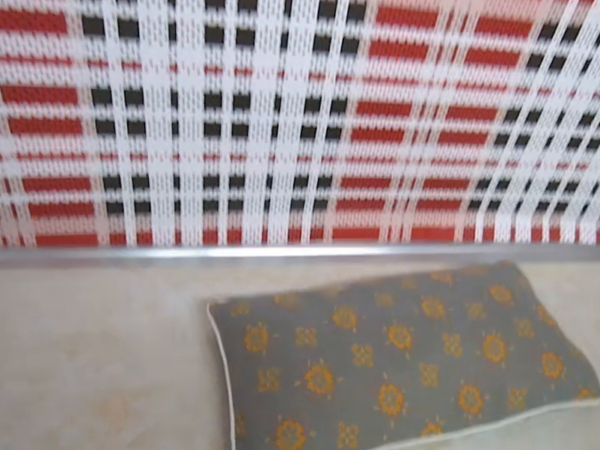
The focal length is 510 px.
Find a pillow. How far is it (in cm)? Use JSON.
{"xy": [387, 362], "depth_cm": 44.3}
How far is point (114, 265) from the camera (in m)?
0.565
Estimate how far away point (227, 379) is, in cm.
44.6
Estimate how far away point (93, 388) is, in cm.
44.7
